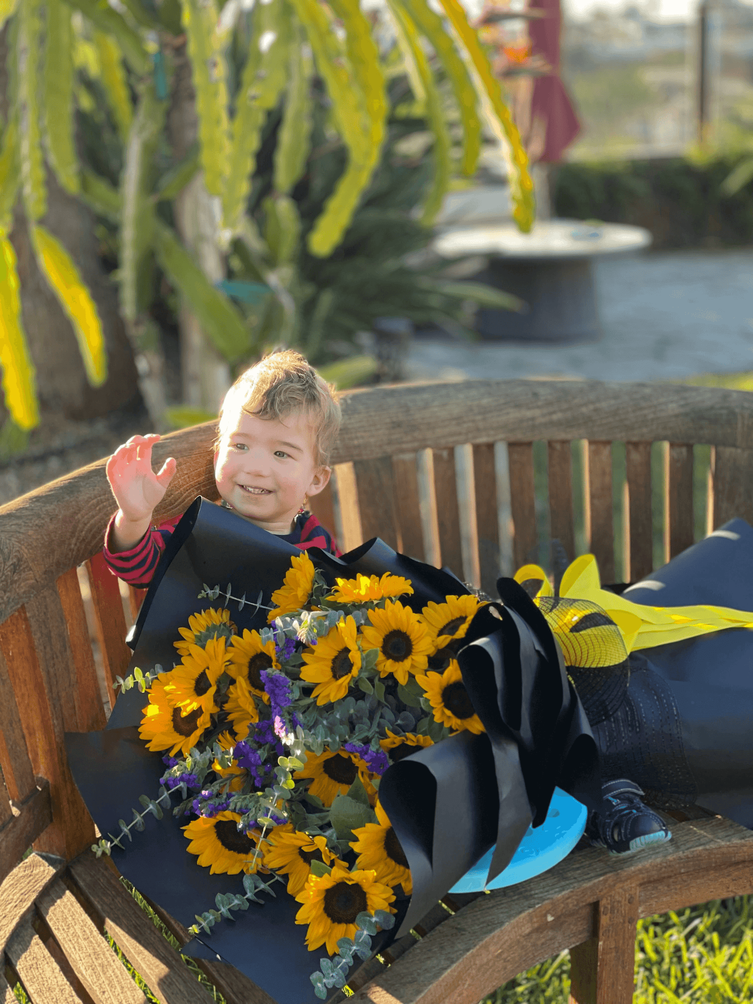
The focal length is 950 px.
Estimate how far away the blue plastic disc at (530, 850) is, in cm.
114.3
